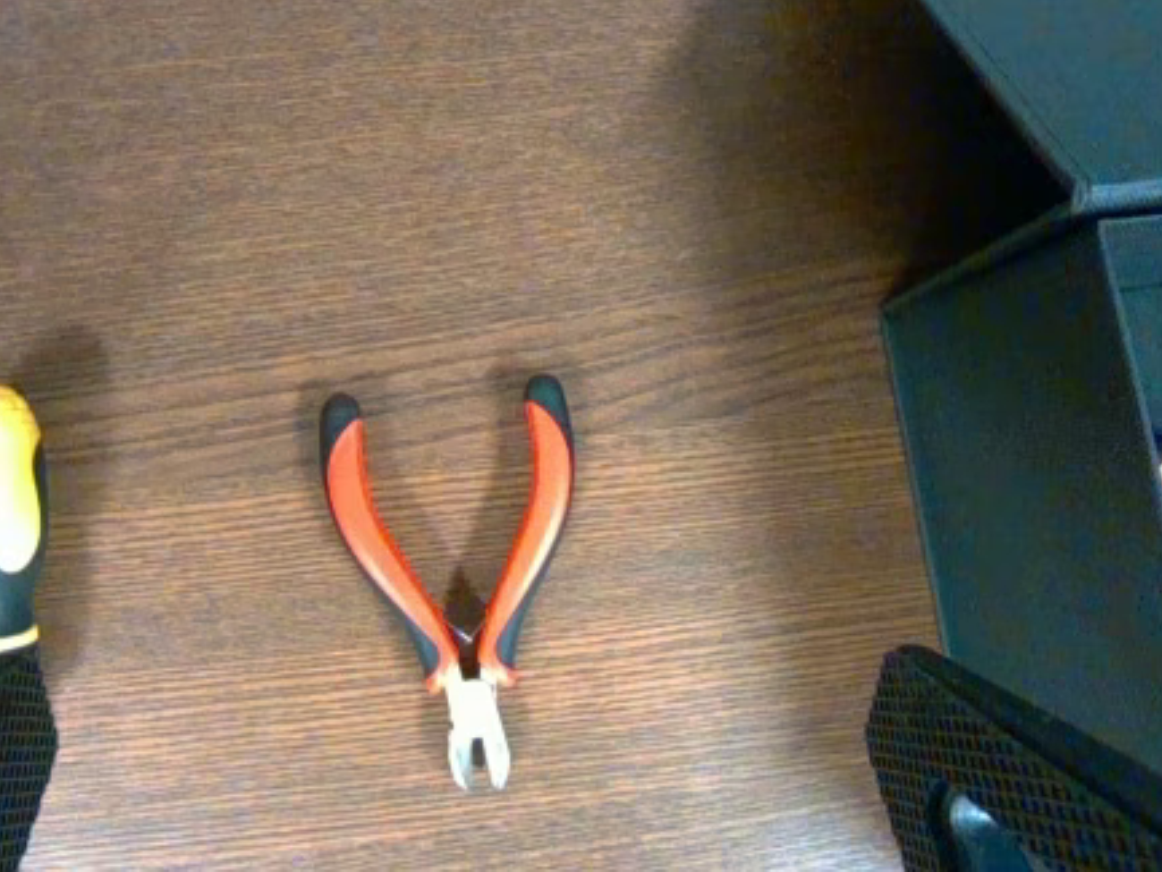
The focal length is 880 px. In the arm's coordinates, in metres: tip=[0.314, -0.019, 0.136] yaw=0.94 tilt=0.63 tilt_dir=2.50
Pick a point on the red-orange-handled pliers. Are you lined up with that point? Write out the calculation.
Red-orange-handled pliers: at (366, 535)
Going straight down, the gripper lands at: (457, 605)
Gap right in the image ≈ -0.024 m
Gap up in the image ≈ 0.020 m
Image right, in the arm's axes = (cos(yaw), sin(yaw)) = (cos(0.94), sin(0.94)) = (0.590, 0.808)
Image up, in the arm's axes = (-sin(yaw), cos(yaw)) = (-0.808, 0.590)
Move = gap right · image right + gap up · image up = -0.024 · (0.590, 0.808) + 0.020 · (-0.808, 0.590) = (-0.030, -0.008) m
Goal = tip + move = (0.314, -0.019) + (-0.030, -0.008) = (0.284, -0.027) m
Distance to move = √((-0.030)² + (-0.008)²) = 0.031 m
Lined up (within 0.02 m)? 0.031 ≥ 0.02, so no
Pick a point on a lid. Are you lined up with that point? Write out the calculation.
Lid: at (1128, 17)
Going straight down, the gripper lands at: (457, 605)
Gap right in the image ≈ 0.160 m
Gap up in the image ≈ 0.143 m
Image right, in the arm's axes = (cos(yaw), sin(yaw)) = (cos(0.94), sin(0.94)) = (0.590, 0.808)
Image up, in the arm's axes = (-sin(yaw), cos(yaw)) = (-0.808, 0.590)
Move = gap right · image right + gap up · image up = 0.160 · (0.590, 0.808) + 0.143 · (-0.808, 0.590) = (-0.021, 0.214) m
Goal = tip + move = (0.314, -0.019) + (-0.021, 0.214) = (0.293, 0.195) m
Distance to move = √((-0.021)² + 0.214²) = 0.215 m
Lined up (within 0.02 m)? 0.215 ≥ 0.02, so no
